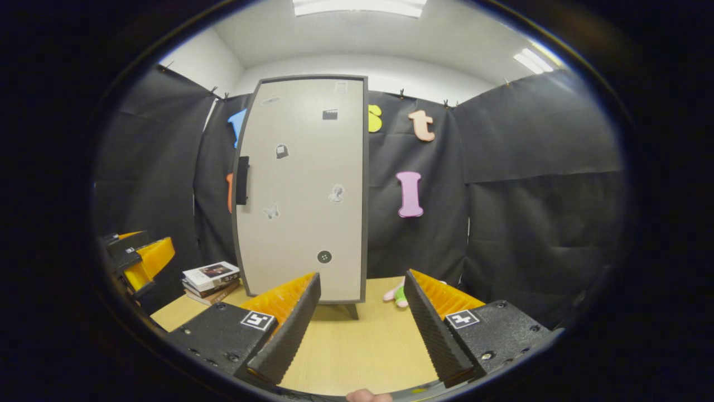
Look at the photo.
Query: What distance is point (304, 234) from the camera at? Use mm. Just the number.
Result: 476
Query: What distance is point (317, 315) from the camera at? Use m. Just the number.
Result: 0.571
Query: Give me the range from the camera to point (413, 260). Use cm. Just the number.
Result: 113.1
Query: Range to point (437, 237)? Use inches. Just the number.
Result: 44.6
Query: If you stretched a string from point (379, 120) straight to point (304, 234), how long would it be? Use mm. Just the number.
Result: 1011
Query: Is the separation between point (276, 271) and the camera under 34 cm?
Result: No
